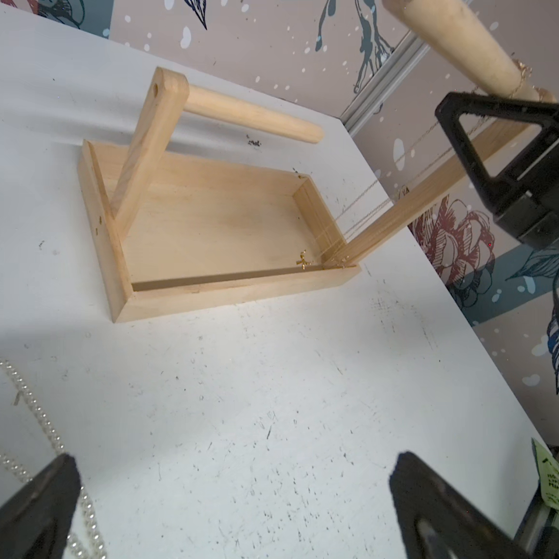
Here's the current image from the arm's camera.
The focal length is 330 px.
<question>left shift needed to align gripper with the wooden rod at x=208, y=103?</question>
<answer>Yep</answer>
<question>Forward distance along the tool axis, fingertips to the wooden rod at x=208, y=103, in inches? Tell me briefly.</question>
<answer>6.3 inches forward.</answer>
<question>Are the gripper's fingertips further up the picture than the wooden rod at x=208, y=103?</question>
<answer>Nope.</answer>
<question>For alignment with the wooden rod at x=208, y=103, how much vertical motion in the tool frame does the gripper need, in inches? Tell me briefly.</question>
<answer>3.5 inches up in the wrist view.</answer>
